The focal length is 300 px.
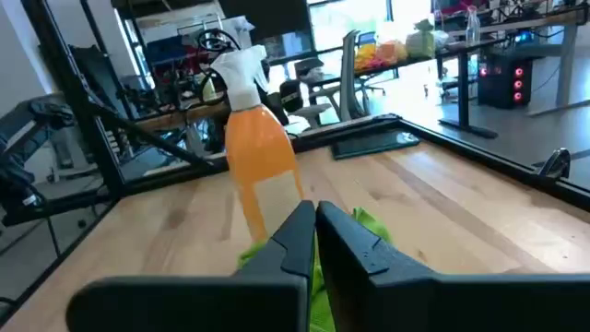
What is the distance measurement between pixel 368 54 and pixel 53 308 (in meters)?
2.468

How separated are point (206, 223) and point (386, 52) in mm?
2272

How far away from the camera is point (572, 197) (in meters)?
0.360

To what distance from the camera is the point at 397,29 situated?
241.7cm

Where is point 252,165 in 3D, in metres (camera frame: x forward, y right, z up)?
(0.333, -0.045, 0.002)

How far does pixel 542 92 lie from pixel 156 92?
3944 mm

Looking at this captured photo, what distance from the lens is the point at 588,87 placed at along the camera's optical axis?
3079mm

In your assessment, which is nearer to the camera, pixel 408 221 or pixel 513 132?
pixel 408 221

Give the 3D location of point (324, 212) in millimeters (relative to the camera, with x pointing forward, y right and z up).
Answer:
(92, 10, -14)

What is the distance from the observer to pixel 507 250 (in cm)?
31.7

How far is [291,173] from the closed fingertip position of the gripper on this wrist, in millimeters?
236

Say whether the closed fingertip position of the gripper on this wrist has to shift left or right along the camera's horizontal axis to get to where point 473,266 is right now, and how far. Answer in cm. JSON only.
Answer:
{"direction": "right", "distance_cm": 17.6}

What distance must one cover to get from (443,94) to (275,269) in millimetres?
4368

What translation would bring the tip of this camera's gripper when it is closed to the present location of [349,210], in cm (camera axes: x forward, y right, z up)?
(35.4, 7.8, -4.9)

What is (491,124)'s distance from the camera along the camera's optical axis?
299.3 cm

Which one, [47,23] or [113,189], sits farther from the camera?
[113,189]

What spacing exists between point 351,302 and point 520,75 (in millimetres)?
3971

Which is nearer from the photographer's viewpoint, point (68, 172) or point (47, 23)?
point (47, 23)

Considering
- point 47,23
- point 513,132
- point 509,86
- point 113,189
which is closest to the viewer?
point 47,23

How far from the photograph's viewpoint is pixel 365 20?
4.206m

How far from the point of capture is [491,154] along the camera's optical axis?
49.4cm

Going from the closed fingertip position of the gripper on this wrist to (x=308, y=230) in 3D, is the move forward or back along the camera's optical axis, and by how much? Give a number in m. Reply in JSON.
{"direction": "back", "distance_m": 0.029}

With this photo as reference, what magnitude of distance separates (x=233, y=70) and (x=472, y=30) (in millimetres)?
2851

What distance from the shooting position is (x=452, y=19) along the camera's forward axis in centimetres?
329.6

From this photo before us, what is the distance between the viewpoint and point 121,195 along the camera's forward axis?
2.492 ft

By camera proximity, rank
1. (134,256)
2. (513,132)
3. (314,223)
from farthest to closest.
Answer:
(513,132), (134,256), (314,223)

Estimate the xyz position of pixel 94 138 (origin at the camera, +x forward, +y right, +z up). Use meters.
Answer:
(0.703, -0.468, 0.066)
